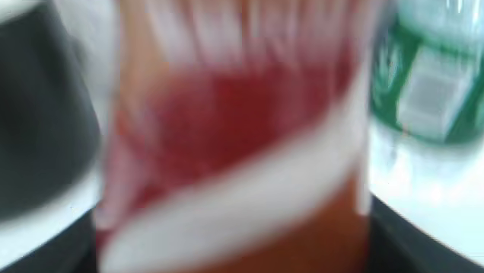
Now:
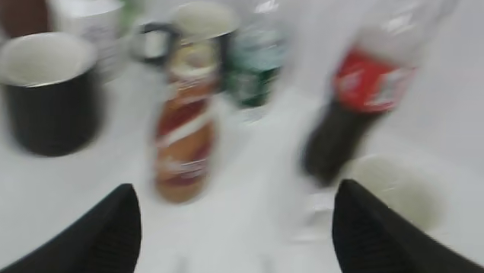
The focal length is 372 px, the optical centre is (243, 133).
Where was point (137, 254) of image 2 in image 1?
on the gripper
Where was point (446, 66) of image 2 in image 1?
out of view
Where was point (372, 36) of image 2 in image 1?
out of view
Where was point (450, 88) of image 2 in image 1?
out of view
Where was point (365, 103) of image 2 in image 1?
out of view
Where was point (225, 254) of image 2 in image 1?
out of view
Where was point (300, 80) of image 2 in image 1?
out of view
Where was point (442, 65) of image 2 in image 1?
out of view
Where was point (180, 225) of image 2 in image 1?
out of view
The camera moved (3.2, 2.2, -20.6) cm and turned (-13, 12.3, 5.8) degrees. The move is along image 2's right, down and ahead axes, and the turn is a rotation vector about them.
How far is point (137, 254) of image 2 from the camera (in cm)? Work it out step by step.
Same point in image 1: it moves with the camera, so can't triangulate
Depth by eye ≈ 11.5 cm
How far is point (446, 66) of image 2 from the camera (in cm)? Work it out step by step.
Same point in image 1: out of view, so can't triangulate
Depth by eye ≈ 37.4 cm
